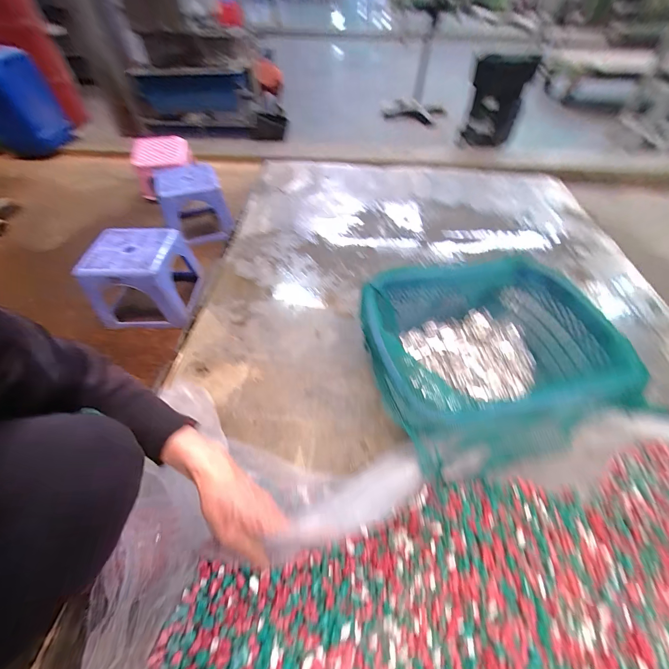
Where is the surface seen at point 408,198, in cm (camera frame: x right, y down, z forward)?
(39.1, -71.9, 156.1)

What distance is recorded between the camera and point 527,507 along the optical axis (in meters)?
0.51

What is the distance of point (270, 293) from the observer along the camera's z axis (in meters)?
0.84

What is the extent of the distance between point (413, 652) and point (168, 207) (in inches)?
59.40

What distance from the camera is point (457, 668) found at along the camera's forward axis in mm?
385

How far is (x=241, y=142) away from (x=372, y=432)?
7.472 ft

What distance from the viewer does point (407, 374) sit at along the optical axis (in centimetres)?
67.3

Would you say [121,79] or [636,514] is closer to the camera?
[636,514]

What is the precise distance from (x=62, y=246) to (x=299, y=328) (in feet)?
4.32

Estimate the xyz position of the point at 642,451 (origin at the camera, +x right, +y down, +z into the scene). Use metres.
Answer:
(0.597, 0.227, 0.572)

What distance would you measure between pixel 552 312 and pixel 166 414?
0.79 metres

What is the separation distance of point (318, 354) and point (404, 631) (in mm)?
502

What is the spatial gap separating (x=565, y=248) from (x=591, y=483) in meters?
0.97

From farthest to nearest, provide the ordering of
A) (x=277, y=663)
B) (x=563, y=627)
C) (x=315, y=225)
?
(x=315, y=225) → (x=563, y=627) → (x=277, y=663)

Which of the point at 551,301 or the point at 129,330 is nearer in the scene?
the point at 551,301

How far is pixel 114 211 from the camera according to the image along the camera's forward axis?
1450mm

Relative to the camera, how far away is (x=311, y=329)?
2.584ft

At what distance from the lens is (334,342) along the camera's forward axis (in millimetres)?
765

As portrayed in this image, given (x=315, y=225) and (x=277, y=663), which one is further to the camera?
(x=315, y=225)

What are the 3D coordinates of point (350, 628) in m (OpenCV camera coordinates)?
(0.022, 0.414, 0.415)

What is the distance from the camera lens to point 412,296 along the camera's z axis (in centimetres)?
71.6

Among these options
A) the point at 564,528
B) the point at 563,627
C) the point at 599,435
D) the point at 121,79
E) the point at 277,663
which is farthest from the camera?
the point at 121,79

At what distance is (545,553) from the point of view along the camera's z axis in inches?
18.44
